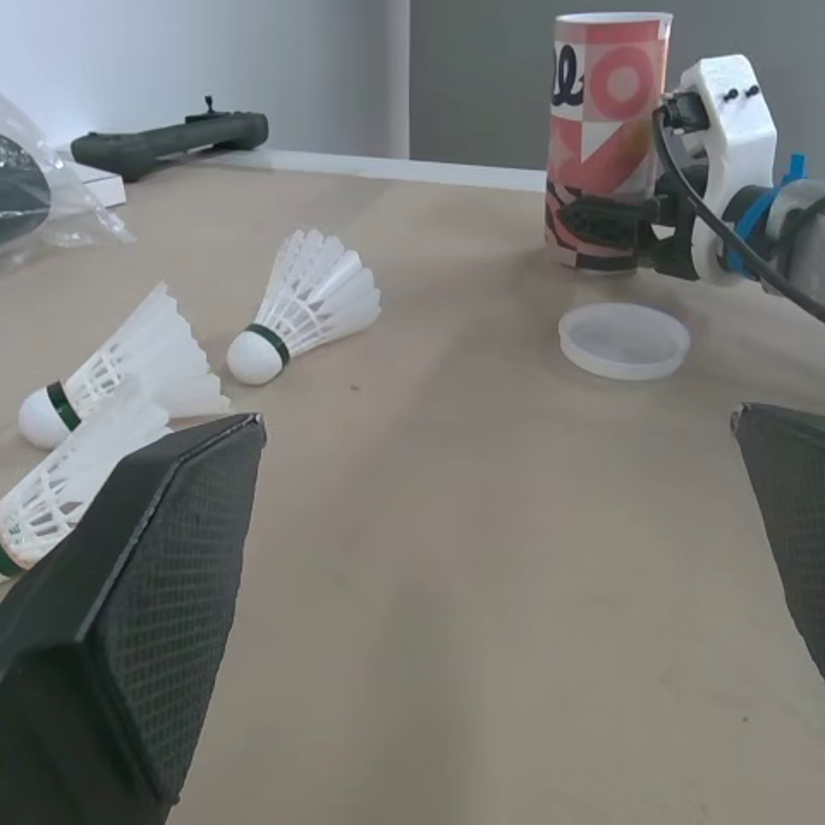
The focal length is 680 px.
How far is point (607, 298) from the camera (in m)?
0.432
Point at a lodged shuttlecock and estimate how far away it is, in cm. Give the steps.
Location: (155, 348)
Edge pixels: (29, 439), (199, 344)
Size in pixels = sqrt((199 - 29)^2 + (439 - 344)^2) = 195 px
Real size: about 8.0 cm
Distance from the camera = focal length * real size / size in pixels = 680 * 8.0 / 195 = 27.9 cm
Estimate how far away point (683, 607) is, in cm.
21.8
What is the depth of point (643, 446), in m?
0.292
